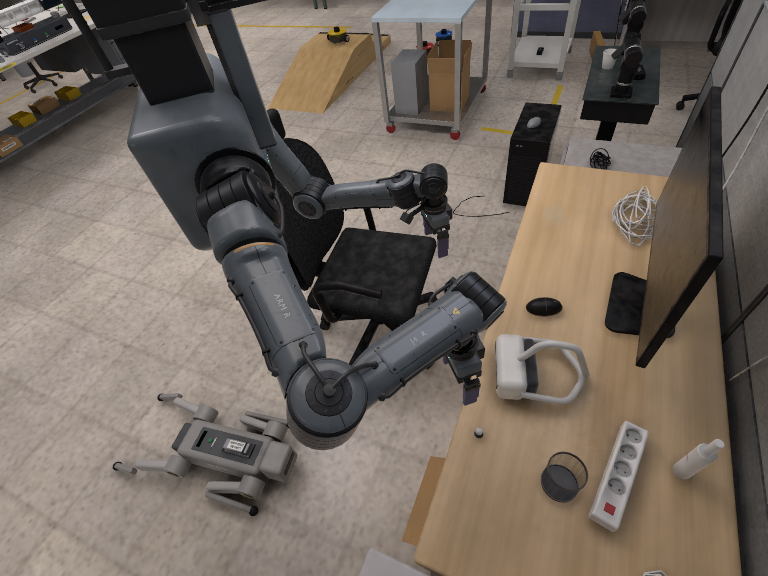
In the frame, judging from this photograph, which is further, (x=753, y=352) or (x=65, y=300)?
(x=65, y=300)

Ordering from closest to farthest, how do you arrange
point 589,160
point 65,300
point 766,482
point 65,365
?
point 766,482
point 589,160
point 65,365
point 65,300

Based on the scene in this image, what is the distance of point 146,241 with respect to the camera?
2946 millimetres

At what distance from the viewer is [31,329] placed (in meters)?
2.516

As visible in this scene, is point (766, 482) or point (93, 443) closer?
point (766, 482)

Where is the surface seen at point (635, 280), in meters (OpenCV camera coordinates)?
(0.797, -0.024, 1.305)

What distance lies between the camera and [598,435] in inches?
40.44

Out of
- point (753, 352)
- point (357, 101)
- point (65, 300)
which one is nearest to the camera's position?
point (753, 352)

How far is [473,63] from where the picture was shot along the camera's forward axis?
4.208 metres

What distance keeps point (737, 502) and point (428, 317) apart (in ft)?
2.993

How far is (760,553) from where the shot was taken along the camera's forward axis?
0.809m

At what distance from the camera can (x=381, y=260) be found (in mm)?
1822

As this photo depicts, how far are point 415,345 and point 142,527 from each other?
5.859 ft

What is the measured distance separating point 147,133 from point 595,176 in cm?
162.9

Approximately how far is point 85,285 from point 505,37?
466.9cm

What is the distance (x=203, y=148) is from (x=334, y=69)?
395.9 centimetres

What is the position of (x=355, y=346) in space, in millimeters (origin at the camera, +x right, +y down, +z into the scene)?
(-149, 305, 2148)

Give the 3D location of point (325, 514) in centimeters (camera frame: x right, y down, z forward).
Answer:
(-23.4, 90.5, 164.6)

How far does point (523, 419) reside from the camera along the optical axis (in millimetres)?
1076

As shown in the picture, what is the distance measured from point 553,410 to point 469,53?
9.795 feet

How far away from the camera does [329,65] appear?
4137 mm

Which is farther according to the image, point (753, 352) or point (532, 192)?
point (532, 192)

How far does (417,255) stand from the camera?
181.4 centimetres
